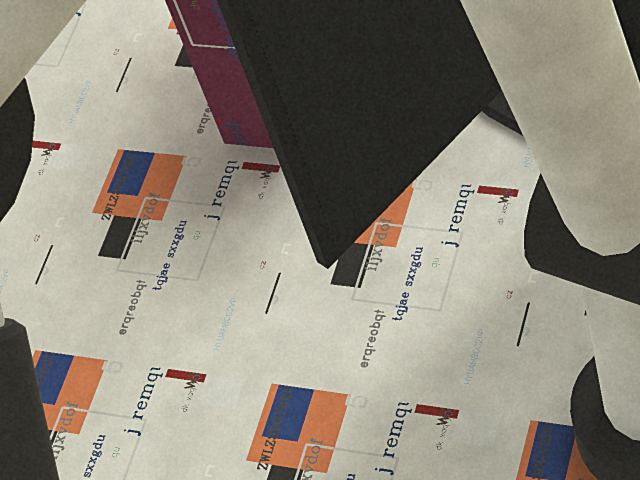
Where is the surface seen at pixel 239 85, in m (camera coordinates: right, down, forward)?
(-0.049, -0.095, 1.157)

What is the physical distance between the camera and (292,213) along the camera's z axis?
117.2cm

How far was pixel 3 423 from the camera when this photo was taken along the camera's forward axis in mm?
589

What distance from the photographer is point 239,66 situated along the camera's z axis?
44.90 inches

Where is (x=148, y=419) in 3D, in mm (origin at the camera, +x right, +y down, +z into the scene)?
(-100, 105, 1107)

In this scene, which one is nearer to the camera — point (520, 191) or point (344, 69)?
point (344, 69)

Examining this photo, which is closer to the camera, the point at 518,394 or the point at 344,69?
the point at 344,69

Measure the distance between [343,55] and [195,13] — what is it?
212 mm

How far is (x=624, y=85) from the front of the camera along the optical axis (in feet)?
2.41

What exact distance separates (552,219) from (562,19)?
199 millimetres

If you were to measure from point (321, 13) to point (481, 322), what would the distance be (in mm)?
275

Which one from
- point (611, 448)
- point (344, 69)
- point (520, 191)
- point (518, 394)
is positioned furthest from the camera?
point (520, 191)

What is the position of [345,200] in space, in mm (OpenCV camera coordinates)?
(13, -21, 982)

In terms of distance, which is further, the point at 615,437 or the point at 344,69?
the point at 615,437

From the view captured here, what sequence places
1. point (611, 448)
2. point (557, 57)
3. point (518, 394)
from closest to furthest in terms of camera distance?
point (557, 57) < point (611, 448) < point (518, 394)

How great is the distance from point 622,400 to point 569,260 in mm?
131

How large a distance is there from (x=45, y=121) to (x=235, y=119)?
14.9 centimetres

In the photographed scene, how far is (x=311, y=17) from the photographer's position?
884 millimetres

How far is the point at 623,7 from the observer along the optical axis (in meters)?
1.14

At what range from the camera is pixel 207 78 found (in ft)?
3.81

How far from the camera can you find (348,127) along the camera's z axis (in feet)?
3.12

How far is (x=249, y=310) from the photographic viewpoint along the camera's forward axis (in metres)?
1.14

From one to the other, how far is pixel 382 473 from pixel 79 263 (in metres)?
0.26
